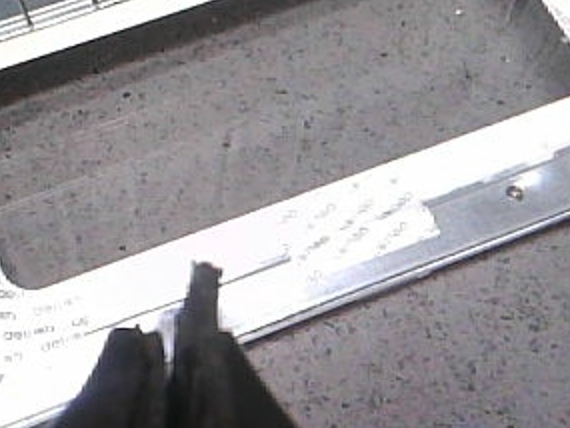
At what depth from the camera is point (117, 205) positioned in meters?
0.370

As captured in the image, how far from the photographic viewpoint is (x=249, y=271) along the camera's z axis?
323 mm

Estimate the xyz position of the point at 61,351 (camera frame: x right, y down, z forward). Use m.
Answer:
(-0.070, 0.043, 0.305)

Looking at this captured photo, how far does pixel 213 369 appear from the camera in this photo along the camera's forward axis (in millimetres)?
108

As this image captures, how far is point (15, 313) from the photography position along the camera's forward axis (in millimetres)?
309

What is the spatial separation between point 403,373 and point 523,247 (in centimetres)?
6.8

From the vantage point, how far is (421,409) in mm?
342

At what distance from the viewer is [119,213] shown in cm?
36.9

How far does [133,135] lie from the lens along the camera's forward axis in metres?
0.384

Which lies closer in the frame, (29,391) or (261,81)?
(29,391)

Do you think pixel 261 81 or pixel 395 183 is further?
pixel 261 81

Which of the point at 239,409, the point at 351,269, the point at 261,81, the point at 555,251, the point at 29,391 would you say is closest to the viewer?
the point at 239,409

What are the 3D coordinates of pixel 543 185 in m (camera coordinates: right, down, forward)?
(0.087, -0.010, 0.345)

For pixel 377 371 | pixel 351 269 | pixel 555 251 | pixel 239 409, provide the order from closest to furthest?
pixel 239 409 → pixel 351 269 → pixel 377 371 → pixel 555 251

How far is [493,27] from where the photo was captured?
41.8cm

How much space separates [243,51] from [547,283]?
0.489 ft

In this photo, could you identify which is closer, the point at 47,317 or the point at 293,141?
the point at 47,317

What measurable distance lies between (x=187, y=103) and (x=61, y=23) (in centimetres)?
6.2

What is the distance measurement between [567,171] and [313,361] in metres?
0.109

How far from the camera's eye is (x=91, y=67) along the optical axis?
397mm

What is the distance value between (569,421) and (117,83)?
0.209 meters

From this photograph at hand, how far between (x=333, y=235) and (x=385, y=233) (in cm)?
1.7

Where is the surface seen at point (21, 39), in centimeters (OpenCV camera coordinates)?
(-9.8, -6.5, 35.4)
